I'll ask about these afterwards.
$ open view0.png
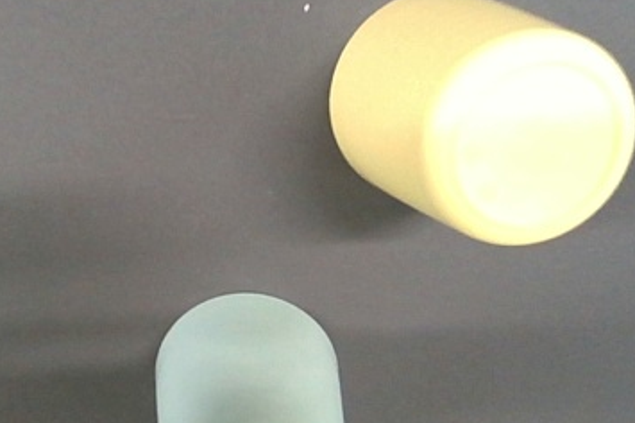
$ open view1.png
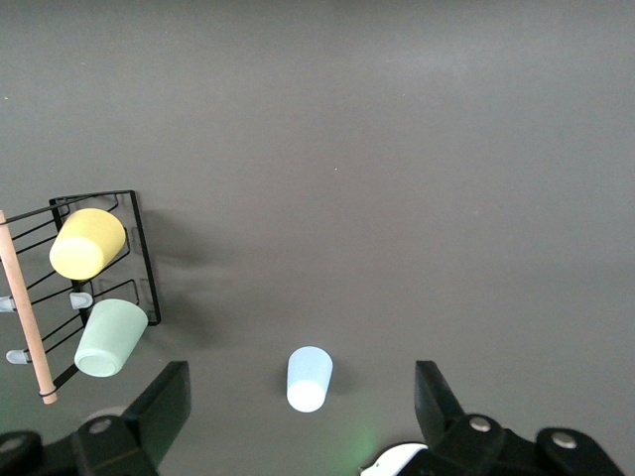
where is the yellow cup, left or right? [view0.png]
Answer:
Right.
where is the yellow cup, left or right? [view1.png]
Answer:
Left.
